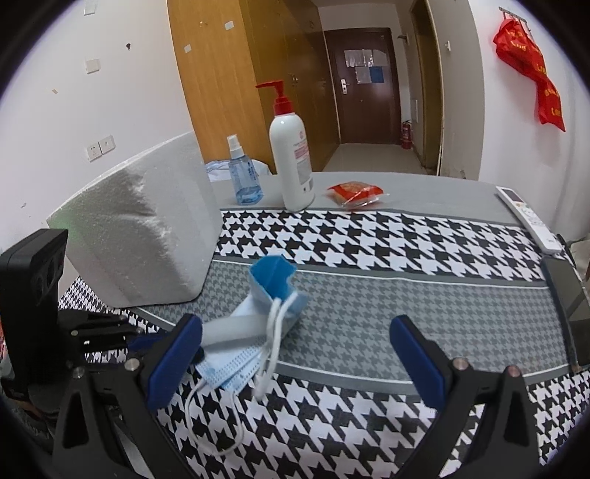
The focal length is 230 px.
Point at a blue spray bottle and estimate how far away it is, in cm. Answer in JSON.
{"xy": [243, 177], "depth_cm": 37.1}
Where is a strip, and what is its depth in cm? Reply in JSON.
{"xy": [236, 328], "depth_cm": 16.5}
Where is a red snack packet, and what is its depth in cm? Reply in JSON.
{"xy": [356, 192], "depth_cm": 31.1}
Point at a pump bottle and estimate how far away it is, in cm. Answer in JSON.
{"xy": [291, 162], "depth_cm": 29.5}
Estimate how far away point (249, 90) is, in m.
1.11
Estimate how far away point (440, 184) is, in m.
0.35
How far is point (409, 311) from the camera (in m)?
0.18
